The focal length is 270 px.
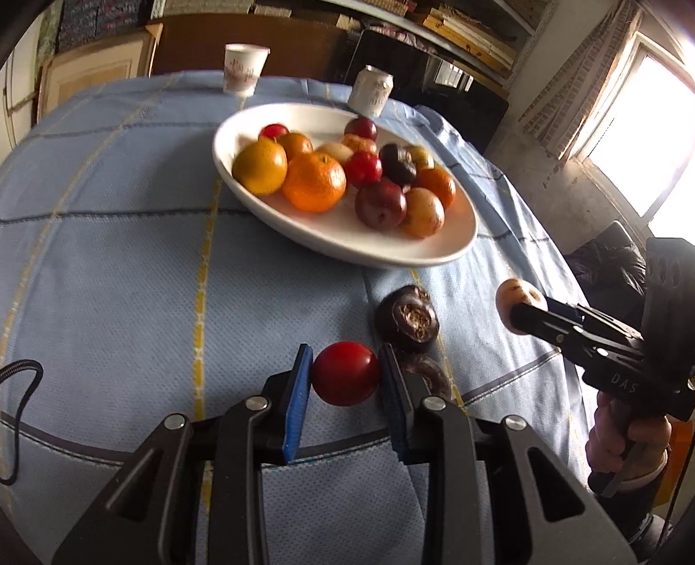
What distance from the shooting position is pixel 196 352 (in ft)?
0.404

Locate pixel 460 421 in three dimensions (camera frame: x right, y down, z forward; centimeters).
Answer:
(3.4, 4.1, 6.8)

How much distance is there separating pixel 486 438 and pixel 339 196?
17.2 centimetres

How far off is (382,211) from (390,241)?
0.028 metres

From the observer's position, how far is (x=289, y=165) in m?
0.175

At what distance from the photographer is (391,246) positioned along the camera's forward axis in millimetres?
212

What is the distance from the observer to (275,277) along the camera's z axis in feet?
0.547

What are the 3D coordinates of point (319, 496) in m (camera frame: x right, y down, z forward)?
(-0.013, 0.103, 0.101)

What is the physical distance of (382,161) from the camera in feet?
0.724

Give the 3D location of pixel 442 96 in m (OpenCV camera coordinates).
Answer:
(0.480, -0.938, 1.080)

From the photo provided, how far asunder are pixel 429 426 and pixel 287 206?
0.168 meters

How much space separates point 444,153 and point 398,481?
1.591 feet

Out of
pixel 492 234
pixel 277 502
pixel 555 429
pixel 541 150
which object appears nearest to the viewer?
pixel 277 502

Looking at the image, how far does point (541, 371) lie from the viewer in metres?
0.205

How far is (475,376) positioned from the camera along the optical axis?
177 millimetres

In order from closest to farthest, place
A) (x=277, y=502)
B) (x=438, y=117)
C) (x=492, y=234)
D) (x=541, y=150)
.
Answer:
(x=277, y=502)
(x=492, y=234)
(x=438, y=117)
(x=541, y=150)

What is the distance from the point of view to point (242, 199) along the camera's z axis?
0.152 metres

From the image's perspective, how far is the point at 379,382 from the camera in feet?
0.386

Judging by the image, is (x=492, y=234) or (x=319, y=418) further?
(x=492, y=234)

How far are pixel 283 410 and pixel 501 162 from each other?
5.849ft

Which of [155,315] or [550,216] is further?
[550,216]

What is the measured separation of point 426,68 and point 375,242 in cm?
127.6

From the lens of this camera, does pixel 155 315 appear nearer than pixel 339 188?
Yes
